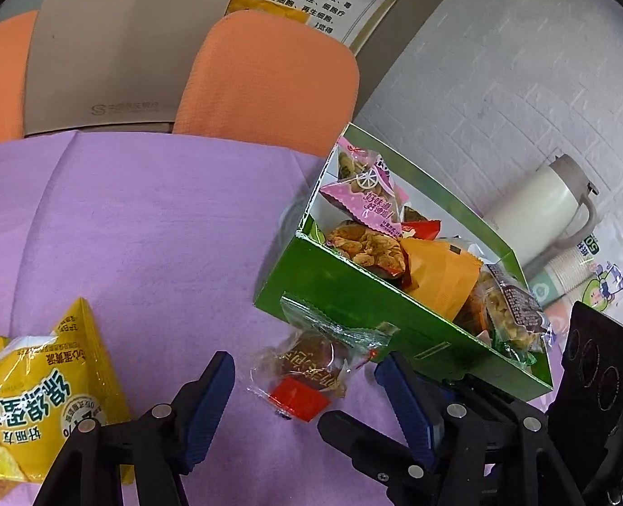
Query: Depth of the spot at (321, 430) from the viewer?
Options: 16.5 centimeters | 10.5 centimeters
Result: 10.5 centimeters
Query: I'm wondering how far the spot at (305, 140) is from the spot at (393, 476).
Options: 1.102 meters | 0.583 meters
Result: 0.583 meters
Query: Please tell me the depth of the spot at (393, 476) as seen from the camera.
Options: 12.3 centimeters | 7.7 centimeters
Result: 7.7 centimeters
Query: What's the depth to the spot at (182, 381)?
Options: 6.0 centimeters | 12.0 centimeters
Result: 12.0 centimeters
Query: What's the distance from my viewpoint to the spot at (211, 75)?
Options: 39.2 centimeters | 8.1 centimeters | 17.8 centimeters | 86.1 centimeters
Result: 39.2 centimeters
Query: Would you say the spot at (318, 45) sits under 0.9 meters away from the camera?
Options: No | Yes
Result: Yes
